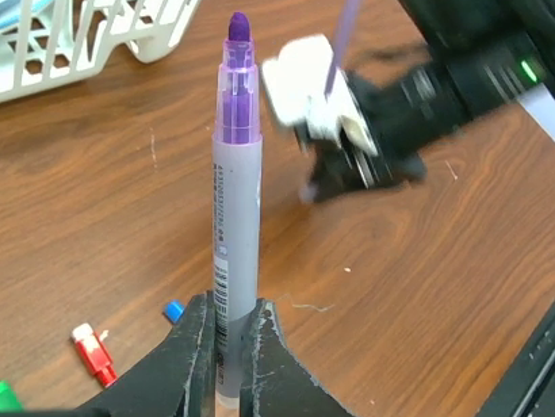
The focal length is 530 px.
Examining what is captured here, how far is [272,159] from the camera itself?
1.596ft

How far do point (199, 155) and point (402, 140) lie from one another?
0.18 m

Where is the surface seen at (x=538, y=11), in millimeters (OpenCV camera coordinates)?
(139, -105, 287)

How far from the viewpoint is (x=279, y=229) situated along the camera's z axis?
0.45m

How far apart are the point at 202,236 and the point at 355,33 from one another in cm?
36.4

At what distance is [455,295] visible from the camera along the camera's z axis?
19.71 inches

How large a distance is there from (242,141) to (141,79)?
38.5cm

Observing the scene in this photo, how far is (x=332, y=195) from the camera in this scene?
1.496ft

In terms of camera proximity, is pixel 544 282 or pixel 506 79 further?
pixel 544 282

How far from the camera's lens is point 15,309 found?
0.33 meters

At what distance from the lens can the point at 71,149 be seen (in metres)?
0.40

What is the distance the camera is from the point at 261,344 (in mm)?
106

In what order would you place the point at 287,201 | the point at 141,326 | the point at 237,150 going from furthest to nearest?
the point at 287,201 → the point at 141,326 → the point at 237,150

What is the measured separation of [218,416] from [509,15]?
0.30 meters

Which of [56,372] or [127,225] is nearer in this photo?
[56,372]

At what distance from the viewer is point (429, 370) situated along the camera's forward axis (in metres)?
0.45

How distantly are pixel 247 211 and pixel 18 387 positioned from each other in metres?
0.26

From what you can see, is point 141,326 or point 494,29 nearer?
point 494,29

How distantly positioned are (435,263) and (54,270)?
342 mm

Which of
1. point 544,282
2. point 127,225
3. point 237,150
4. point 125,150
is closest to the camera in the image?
point 237,150

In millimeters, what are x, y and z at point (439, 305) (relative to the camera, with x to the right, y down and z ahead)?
(148, 89, 486)

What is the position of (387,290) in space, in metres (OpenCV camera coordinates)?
(0.097, 0.073, 0.469)

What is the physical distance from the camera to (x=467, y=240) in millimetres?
548
